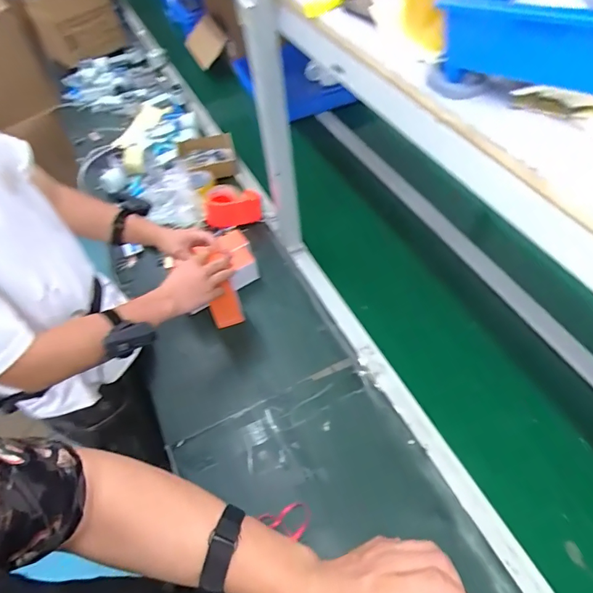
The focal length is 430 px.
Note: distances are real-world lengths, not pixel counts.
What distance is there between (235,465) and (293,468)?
105mm

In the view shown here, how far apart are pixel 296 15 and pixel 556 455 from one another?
86.5 cm

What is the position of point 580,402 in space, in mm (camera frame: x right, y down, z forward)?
(503, 188, 759)

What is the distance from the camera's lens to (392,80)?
1.546ft

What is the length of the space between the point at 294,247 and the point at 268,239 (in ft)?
0.229

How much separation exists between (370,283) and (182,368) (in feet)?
1.607

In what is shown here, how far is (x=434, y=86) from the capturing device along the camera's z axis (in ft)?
1.398

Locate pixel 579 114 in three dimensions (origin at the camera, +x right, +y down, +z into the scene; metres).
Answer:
(0.253, -0.163, 0.384)

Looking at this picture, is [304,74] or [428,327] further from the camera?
[304,74]

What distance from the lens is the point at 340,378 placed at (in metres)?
0.854

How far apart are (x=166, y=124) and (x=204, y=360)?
34.80 inches

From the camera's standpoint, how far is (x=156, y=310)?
71.8 cm

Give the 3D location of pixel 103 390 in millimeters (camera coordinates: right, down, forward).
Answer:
(-356, 174, 794)

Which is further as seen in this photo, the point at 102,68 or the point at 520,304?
the point at 102,68

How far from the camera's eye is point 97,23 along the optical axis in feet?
5.192

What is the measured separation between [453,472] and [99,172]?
1210 mm

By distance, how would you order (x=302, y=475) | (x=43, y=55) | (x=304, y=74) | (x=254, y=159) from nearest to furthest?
(x=302, y=475), (x=304, y=74), (x=254, y=159), (x=43, y=55)

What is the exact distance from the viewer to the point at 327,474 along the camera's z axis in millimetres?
749

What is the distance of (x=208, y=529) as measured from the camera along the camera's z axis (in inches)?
15.86

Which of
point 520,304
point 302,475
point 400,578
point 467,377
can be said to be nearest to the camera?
point 400,578

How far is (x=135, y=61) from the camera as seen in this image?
175.2 centimetres

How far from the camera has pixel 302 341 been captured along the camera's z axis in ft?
3.054
